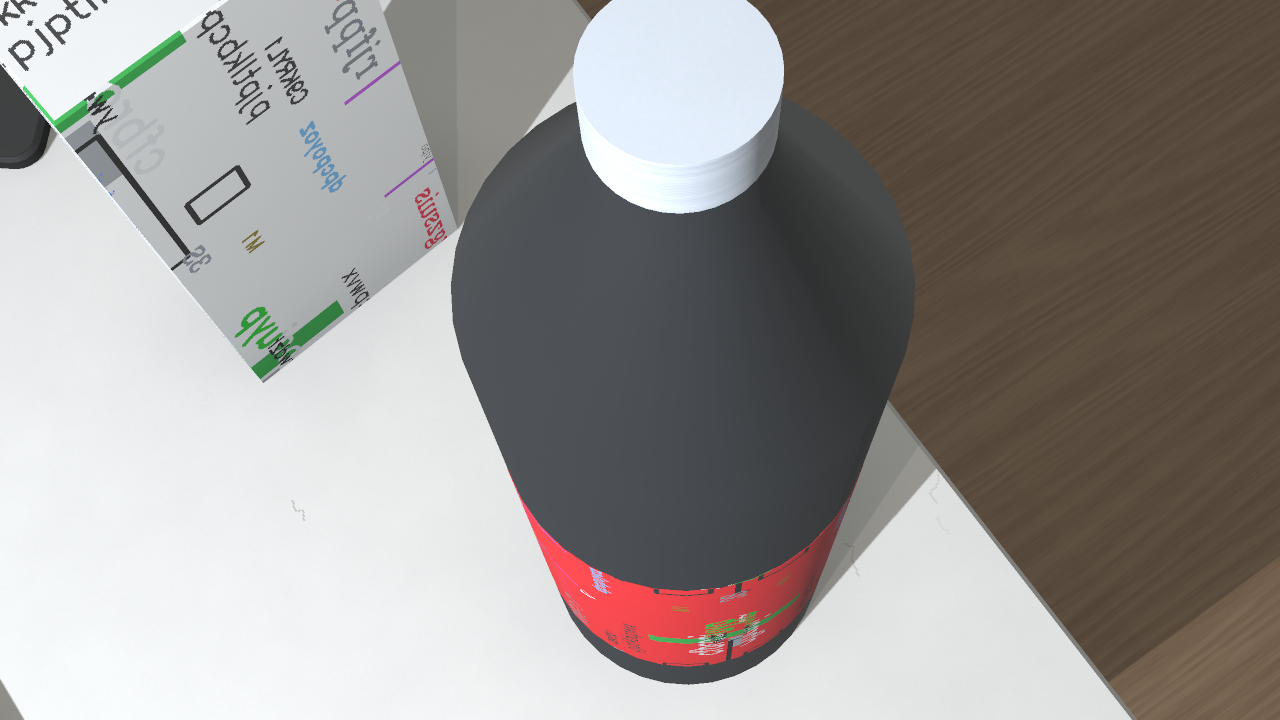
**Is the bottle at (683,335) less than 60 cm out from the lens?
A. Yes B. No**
A

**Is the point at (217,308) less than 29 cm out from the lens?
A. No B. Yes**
A

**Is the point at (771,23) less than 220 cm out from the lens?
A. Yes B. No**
A

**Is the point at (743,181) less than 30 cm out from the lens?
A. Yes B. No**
A

